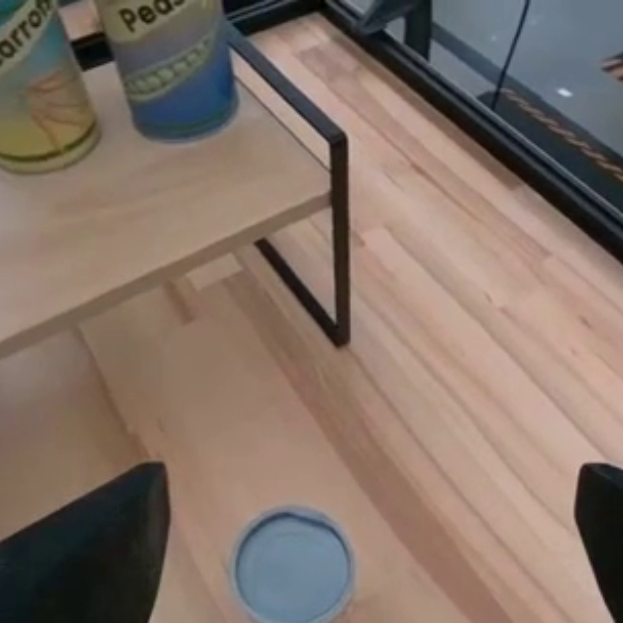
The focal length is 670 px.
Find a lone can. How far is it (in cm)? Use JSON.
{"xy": [292, 574], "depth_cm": 34.3}
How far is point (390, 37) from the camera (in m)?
0.689
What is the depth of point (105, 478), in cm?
43.7
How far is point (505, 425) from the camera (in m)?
0.445
